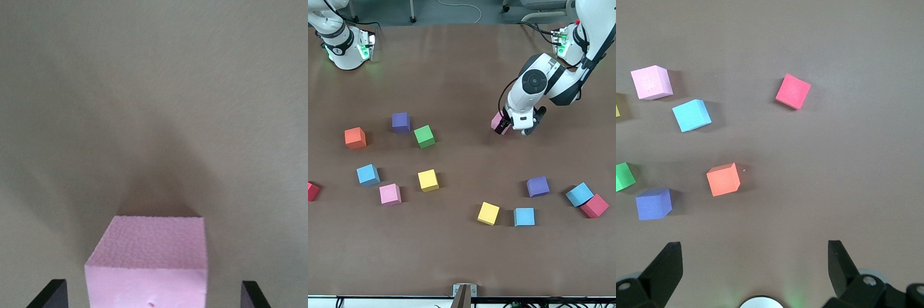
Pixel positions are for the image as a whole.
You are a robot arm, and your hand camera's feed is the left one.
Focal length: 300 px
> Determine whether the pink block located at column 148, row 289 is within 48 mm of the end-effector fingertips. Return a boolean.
true
